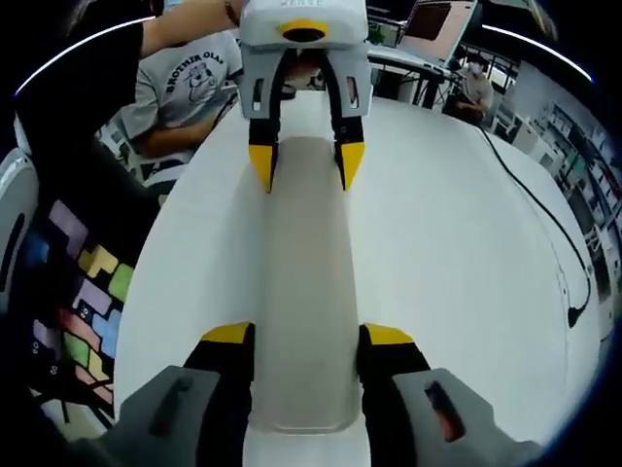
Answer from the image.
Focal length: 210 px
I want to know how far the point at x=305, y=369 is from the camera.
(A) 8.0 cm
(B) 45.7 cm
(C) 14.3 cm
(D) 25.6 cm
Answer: A
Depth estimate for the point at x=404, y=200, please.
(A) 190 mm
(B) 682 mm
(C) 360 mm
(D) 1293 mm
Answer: A
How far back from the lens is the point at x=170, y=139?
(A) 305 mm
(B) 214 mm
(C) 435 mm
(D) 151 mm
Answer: C
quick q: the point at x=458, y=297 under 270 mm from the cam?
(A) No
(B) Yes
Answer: B
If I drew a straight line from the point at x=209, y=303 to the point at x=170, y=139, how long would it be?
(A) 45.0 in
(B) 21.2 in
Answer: B
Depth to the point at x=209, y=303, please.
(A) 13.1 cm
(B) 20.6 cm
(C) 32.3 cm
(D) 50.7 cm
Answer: A
